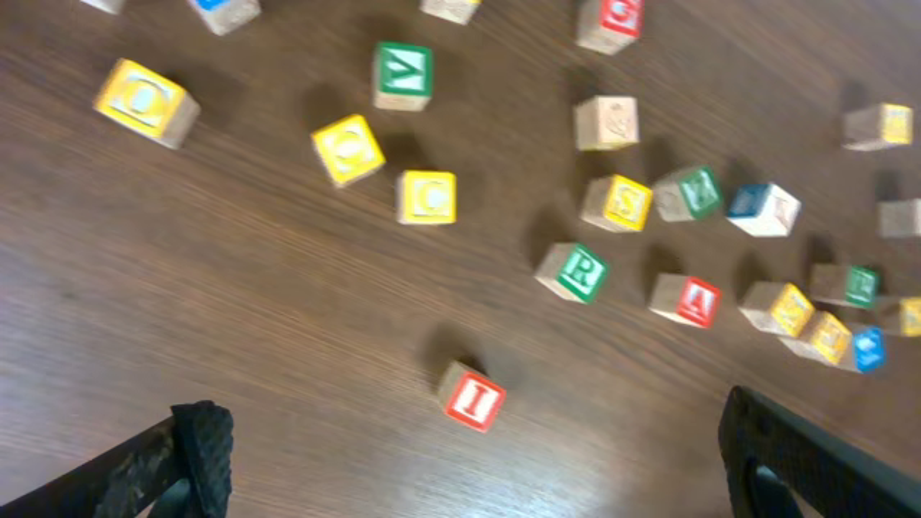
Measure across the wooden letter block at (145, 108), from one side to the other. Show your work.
Real span ≈ 3.1 cm
Opposite edges: (135, 129), (162, 77)
Span in pixels = sqrt((162 - 135)^2 + (129 - 77)^2) = 59 px
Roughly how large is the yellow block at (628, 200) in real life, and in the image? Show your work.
Real span ≈ 3.1 cm
Opposite edges: (621, 224), (635, 182)
Span in pixels = sqrt((635 - 621)^2 + (224 - 182)^2) = 44 px
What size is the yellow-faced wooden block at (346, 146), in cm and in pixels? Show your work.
Real span ≈ 3.3 cm
Opposite edges: (335, 123), (361, 176)
Span in pixels = sqrt((361 - 335)^2 + (176 - 123)^2) = 59 px
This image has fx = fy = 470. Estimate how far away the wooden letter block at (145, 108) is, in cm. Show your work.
Distance from the camera = focal length * real span / span in pixels = 470 * 3.1 / 59 = 24.7 cm
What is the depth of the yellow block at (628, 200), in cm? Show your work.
Distance from the camera = focal length * real span / span in pixels = 470 * 3.1 / 44 = 33.1 cm
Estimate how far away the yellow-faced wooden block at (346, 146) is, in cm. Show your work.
Distance from the camera = focal length * real span / span in pixels = 470 * 3.3 / 59 = 26.3 cm
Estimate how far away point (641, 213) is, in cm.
32.3
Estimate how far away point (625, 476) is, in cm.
35.9
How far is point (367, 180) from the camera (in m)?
0.300
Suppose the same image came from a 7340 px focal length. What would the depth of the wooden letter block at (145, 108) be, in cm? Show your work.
Distance from the camera = focal length * real span / span in pixels = 7340 * 3.1 / 59 = 385.7 cm
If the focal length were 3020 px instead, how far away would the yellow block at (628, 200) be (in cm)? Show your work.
Distance from the camera = focal length * real span / span in pixels = 3020 * 3.1 / 44 = 212.8 cm
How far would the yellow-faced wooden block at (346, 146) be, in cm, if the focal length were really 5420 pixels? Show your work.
Distance from the camera = focal length * real span / span in pixels = 5420 * 3.3 / 59 = 303.2 cm
